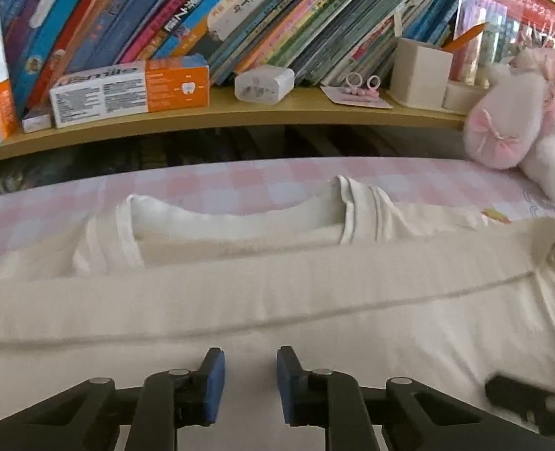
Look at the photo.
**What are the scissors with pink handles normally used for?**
Cutting things.

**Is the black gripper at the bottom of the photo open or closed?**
It is open.

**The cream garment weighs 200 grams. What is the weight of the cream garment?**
200 grams.

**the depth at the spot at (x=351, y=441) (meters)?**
0.062 m

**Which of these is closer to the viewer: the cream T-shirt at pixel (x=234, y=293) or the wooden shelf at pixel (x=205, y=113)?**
the cream T-shirt

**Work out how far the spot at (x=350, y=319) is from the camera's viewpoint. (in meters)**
0.176 m

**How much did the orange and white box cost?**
The photo can't tell us what the box cost.

